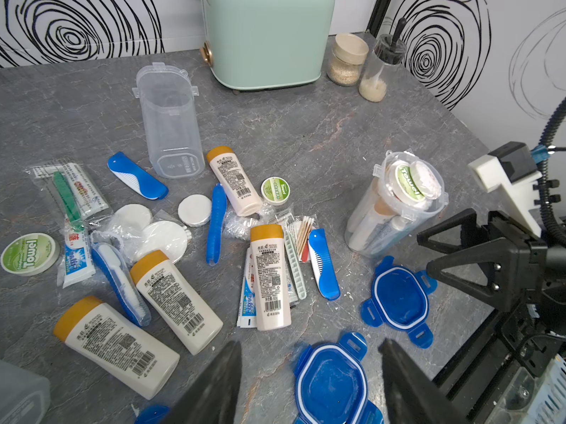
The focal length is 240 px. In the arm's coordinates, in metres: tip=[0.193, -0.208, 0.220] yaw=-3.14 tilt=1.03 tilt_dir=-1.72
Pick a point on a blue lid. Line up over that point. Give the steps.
Blue lid: at (335, 382)
Spot straight below the gripper: (263, 360)
Error right in the image ≈ 0.085 m
Error up in the image ≈ -0.022 m
Image right, in the arm's axes = (cos(yaw), sin(yaw)) = (cos(-3.14), sin(-3.14)) = (-1.000, -0.002)
Image up, in the arm's axes = (-sin(yaw), cos(yaw)) = (0.002, -1.000)
Move = error right * image right + error up * image up = 0.085 * (-1.000, -0.002) + (-0.022) * (0.002, -1.000) = (-0.085, 0.022) m
Target = tip + move = (0.193, -0.208) + (-0.085, 0.022) = (0.108, -0.186) m
Length of the move = sqrt((-0.085)^2 + 0.022^2) = 0.088 m
Lined up before the move (within 0.02 m)? 0.088 >= 0.02, so no
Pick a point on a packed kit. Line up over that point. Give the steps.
Packed kit: at (409, 182)
Spot straight below the gripper: (263, 360)
Error right in the image ≈ 0.129 m
Error up in the image ≈ 0.156 m
Image right, in the arm's axes = (cos(yaw), sin(yaw)) = (cos(-3.14), sin(-3.14)) = (-1.000, -0.002)
Image up, in the arm's axes = (-sin(yaw), cos(yaw)) = (0.002, -1.000)
Move = error right * image right + error up * image up = 0.129 * (-1.000, -0.002) + 0.156 * (0.002, -1.000) = (-0.129, -0.156) m
Target = tip + move = (0.193, -0.208) + (-0.129, -0.156) = (0.064, -0.364) m
Length of the move = sqrt((-0.129)^2 + (-0.156)^2) = 0.202 m
Lined up before the move (within 0.02 m)? 0.202 >= 0.02, so no
